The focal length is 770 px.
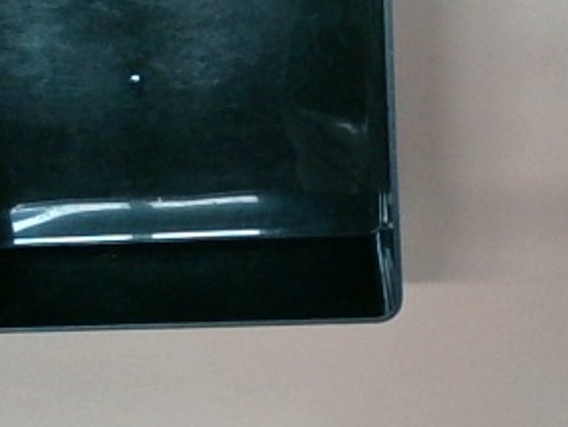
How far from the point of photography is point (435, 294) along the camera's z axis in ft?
1.723

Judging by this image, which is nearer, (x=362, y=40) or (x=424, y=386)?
(x=362, y=40)

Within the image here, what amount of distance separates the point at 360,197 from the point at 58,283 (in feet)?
0.628

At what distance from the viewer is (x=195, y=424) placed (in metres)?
0.586

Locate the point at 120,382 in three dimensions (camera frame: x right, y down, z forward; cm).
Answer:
(-12.0, 12.5, 57.9)

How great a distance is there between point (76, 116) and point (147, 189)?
6.3 cm

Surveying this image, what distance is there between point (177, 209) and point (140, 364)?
5.40 inches

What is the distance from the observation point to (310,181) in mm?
487

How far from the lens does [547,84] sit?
0.465 meters

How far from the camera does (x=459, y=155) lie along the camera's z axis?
1.600ft

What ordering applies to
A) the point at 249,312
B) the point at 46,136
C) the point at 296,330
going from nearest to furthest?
1. the point at 249,312
2. the point at 46,136
3. the point at 296,330

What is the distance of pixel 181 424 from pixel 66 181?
0.208 metres

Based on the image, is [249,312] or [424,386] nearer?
[249,312]

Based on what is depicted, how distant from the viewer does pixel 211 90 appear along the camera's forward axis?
1.544 feet

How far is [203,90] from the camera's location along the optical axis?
18.55 inches

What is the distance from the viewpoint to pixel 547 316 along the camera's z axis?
1.711 feet

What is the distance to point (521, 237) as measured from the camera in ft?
1.650

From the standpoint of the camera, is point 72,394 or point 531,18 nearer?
point 531,18

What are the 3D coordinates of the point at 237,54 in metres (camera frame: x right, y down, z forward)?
(-0.027, -0.095, 0.461)

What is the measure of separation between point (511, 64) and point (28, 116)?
0.984 ft

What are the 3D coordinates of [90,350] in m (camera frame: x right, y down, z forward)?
(-0.140, 0.100, 0.571)

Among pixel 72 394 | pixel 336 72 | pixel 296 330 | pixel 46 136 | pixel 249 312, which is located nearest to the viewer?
pixel 249 312

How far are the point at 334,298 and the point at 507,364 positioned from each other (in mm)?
179
